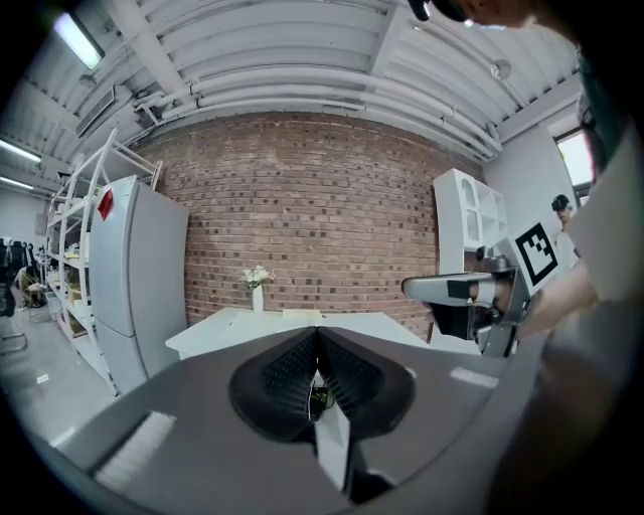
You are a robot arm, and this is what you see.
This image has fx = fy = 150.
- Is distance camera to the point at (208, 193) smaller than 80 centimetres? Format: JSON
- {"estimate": false}
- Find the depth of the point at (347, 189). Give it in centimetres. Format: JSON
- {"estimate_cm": 114.5}
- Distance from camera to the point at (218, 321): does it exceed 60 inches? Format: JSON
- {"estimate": false}
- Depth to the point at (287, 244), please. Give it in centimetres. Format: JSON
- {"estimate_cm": 108.7}
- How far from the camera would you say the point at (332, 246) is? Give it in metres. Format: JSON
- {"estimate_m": 1.118}
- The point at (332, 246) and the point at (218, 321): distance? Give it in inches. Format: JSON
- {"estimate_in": 35.8}
